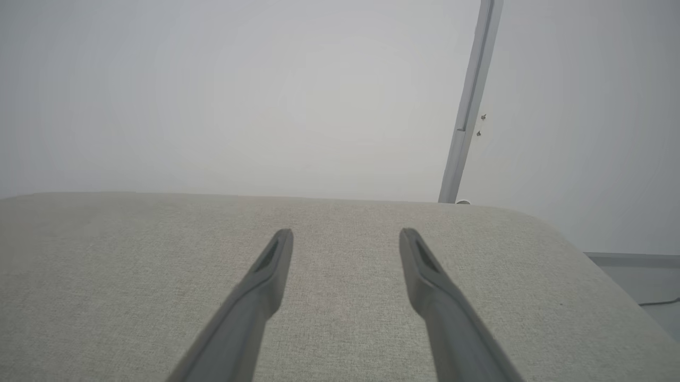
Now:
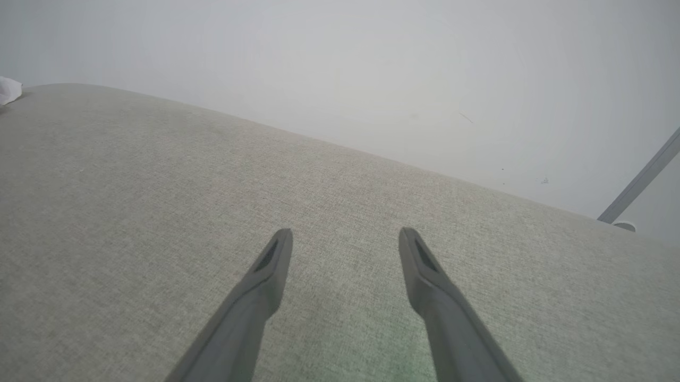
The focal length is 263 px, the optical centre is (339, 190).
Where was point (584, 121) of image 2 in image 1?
[402, 149]
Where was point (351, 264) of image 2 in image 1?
hidden
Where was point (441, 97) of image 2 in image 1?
[320, 152]
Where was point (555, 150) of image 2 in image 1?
[395, 168]
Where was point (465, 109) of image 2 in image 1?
[336, 156]
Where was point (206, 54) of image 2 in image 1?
[141, 152]
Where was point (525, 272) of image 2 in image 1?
[359, 231]
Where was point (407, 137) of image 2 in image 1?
[307, 181]
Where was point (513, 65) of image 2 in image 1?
[353, 127]
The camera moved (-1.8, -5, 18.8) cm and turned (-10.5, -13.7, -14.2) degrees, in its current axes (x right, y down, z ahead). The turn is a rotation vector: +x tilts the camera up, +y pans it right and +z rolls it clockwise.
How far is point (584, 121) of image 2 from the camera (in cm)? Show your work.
Match in image 1: (402, 149)
Lens distortion: too large to triangulate
Estimated depth ≈ 34.5 cm
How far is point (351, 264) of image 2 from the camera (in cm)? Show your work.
Match in image 1: hidden, so can't triangulate
Estimated depth ≈ 16.7 cm
